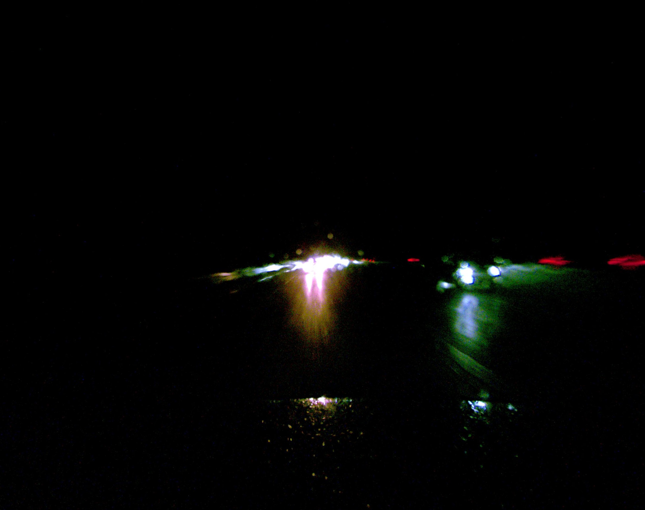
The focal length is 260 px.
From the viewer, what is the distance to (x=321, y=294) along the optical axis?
12.4 metres

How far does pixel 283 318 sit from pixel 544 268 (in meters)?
18.0

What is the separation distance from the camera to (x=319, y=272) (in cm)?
2937

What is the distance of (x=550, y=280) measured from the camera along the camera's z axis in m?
15.3

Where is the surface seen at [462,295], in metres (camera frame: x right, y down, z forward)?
(5.78, 1.66, 11.08)

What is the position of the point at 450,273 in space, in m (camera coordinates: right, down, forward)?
(6.71, 0.96, 14.04)

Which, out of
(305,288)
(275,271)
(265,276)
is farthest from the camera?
(275,271)

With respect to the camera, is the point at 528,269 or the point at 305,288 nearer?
the point at 305,288

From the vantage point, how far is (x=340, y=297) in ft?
36.8

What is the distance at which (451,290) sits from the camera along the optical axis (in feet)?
40.2

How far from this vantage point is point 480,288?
42.8ft

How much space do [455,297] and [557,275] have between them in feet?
34.1

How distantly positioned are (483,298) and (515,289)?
3313 millimetres

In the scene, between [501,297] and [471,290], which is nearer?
[501,297]

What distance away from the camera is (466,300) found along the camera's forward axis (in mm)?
9772

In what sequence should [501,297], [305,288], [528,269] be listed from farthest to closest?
[528,269], [305,288], [501,297]

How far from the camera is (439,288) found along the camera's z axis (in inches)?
524

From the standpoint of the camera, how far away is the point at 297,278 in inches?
919

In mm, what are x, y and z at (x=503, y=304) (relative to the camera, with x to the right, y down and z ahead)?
(5915, 1614, 8796)

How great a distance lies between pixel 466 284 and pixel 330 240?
534 inches

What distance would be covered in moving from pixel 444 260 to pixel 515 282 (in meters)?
3.74

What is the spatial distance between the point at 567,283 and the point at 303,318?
46.3ft

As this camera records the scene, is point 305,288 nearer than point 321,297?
No
